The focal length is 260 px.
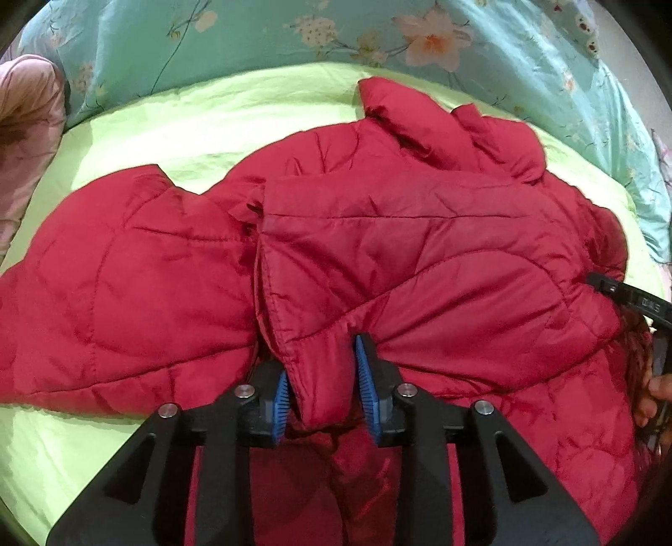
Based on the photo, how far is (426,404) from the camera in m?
0.067

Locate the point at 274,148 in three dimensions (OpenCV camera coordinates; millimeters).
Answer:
(-40, -102, 189)

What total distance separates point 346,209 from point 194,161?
173mm

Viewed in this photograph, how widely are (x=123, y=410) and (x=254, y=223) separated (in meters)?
0.111

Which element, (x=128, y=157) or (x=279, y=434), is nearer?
(x=279, y=434)

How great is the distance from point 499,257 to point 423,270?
0.045 m

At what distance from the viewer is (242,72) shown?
237mm

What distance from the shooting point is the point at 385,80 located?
8.67 inches

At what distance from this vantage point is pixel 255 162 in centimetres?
18.1

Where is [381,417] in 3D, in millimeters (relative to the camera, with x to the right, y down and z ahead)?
(17, 42, 68)

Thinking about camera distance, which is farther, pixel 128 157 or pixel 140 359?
pixel 128 157

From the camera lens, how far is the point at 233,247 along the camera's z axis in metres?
0.108

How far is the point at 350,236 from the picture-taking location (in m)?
0.110

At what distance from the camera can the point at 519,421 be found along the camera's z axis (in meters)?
0.100

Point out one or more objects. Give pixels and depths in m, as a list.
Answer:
- lime-green bedsheet [211,122]: 0.223 m
- red quilted jacket [419,235]: 0.116 m

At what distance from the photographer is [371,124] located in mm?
212

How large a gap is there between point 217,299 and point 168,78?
33.5cm

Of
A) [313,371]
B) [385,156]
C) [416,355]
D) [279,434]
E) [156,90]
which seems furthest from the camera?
[156,90]
